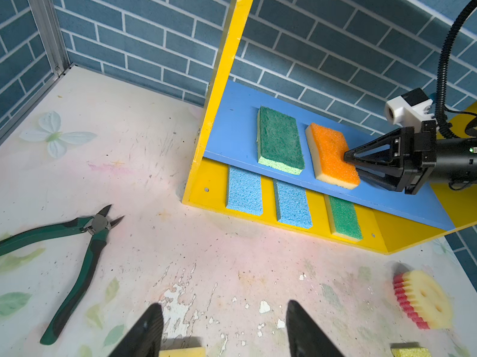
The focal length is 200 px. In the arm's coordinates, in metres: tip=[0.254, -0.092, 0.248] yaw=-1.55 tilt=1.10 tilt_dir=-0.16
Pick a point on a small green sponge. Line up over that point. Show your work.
Small green sponge: pixel (277, 130)
Spot straight below the gripper: (162, 333)
Gap right in the image ≈ 0.125 m
Gap up in the image ≈ 0.253 m
Image right, in the arm's axes = (cos(yaw), sin(yaw)) = (cos(-1.55), sin(-1.55)) = (0.021, -1.000)
Image up, in the arm's axes = (-sin(yaw), cos(yaw)) = (1.000, 0.021)
Move = gap right × image right + gap up × image up = 0.125 × (0.021, -1.000) + 0.253 × (1.000, 0.021) = (0.256, -0.120) m
Target = tip + move = (0.254, -0.092) + (0.256, -0.120) = (0.510, -0.212) m
Distance to move = √(0.256² + (-0.120)²) = 0.283 m
Already lined up (within 0.02 m)? 0.283 ≥ 0.02, so no
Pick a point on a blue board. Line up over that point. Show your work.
Blue board: pixel (231, 148)
Spot straight below the gripper: (162, 333)
Gap right in the image ≈ 0.051 m
Gap up in the image ≈ 0.213 m
Image right, in the arm's axes = (cos(yaw), sin(yaw)) = (cos(-1.55), sin(-1.55)) = (0.021, -1.000)
Image up, in the arm's axes = (-sin(yaw), cos(yaw)) = (1.000, 0.021)
Move = gap right × image right + gap up × image up = 0.051 × (0.021, -1.000) + 0.213 × (1.000, 0.021) = (0.214, -0.047) m
Target = tip + move = (0.254, -0.092) + (0.214, -0.047) = (0.468, -0.139) m
Distance to move = √(0.214² + (-0.047)²) = 0.219 m
Already lined up (within 0.02 m)? 0.219 ≥ 0.02, so no
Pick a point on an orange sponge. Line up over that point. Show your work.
Orange sponge: pixel (335, 172)
Spot straight below the gripper: (162, 333)
Gap right in the image ≈ 0.219 m
Gap up in the image ≈ 0.194 m
Image right, in the arm's axes = (cos(yaw), sin(yaw)) = (cos(-1.55), sin(-1.55)) = (0.021, -1.000)
Image up, in the arm's axes = (-sin(yaw), cos(yaw)) = (1.000, 0.021)
Move = gap right × image right + gap up × image up = 0.219 × (0.021, -1.000) + 0.194 × (1.000, 0.021) = (0.199, -0.215) m
Target = tip + move = (0.254, -0.092) + (0.199, -0.215) = (0.453, -0.307) m
Distance to move = √(0.199² + (-0.215)²) = 0.293 m
Already lined up (within 0.02 m)? 0.293 ≥ 0.02, so no
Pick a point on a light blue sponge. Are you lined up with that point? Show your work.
Light blue sponge: pixel (245, 190)
Spot straight below the gripper: (162, 333)
Gap right in the image ≈ 0.130 m
Gap up in the image ≈ 0.234 m
Image right, in the arm's axes = (cos(yaw), sin(yaw)) = (cos(-1.55), sin(-1.55)) = (0.021, -1.000)
Image up, in the arm's axes = (-sin(yaw), cos(yaw)) = (1.000, 0.021)
Move = gap right × image right + gap up × image up = 0.130 × (0.021, -1.000) + 0.234 × (1.000, 0.021) = (0.237, -0.125) m
Target = tip + move = (0.254, -0.092) + (0.237, -0.125) = (0.491, -0.217) m
Distance to move = √(0.237² + (-0.125)²) = 0.268 m
Lined up (within 0.02 m)? 0.268 ≥ 0.02, so no
